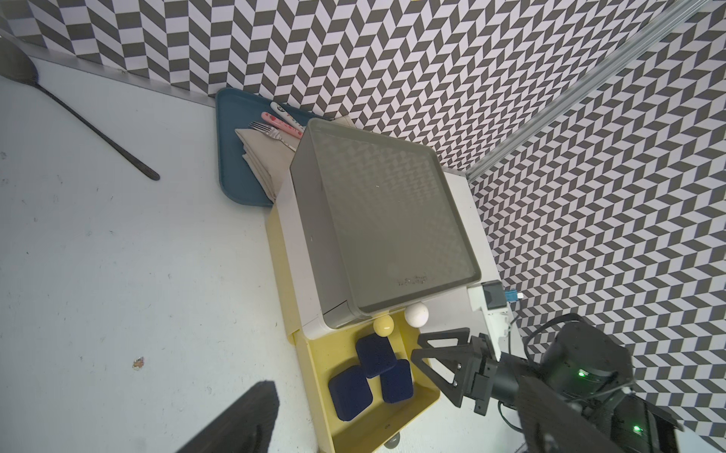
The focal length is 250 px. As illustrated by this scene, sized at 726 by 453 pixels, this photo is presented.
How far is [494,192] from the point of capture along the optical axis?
88.5cm

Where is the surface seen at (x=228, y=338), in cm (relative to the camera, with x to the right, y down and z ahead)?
(-20.8, 12.0, 33.8)

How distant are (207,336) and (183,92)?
0.38 metres

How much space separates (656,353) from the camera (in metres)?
0.58

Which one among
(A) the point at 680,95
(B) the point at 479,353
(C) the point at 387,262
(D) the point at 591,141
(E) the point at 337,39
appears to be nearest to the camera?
(C) the point at 387,262

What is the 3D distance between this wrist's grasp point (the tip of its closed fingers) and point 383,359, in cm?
36.1

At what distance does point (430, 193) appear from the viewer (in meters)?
0.35

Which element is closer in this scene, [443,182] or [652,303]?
[443,182]

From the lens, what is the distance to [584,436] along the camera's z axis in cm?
6.3

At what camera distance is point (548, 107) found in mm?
734

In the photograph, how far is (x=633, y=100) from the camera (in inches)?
23.74

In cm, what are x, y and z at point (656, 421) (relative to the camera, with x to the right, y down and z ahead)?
(28.9, 17.8, 26.9)

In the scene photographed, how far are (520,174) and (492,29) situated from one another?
17.24 inches

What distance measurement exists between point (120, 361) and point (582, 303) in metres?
0.93

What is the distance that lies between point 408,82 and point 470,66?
0.456 feet

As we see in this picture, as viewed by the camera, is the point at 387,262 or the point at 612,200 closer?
the point at 387,262

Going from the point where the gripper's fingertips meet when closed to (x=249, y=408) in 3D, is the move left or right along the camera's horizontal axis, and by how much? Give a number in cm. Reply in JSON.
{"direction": "left", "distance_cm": 4.0}

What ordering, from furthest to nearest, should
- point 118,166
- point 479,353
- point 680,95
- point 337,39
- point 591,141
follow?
point 591,141 → point 680,95 → point 337,39 → point 118,166 → point 479,353

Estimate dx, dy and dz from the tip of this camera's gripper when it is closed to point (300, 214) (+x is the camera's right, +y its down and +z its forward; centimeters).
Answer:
(-9.9, -8.1, 20.2)

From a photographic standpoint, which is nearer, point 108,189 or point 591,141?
point 108,189

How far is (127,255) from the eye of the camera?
0.31 meters

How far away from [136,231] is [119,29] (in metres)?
0.26

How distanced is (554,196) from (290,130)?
0.72 m

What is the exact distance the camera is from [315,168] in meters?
0.26

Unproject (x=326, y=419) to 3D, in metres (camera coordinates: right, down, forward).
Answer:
(-0.076, 0.214, 0.328)

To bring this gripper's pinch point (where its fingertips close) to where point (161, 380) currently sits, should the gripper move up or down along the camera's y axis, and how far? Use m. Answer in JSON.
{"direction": "down", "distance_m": 0.096}

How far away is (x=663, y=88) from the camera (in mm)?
564
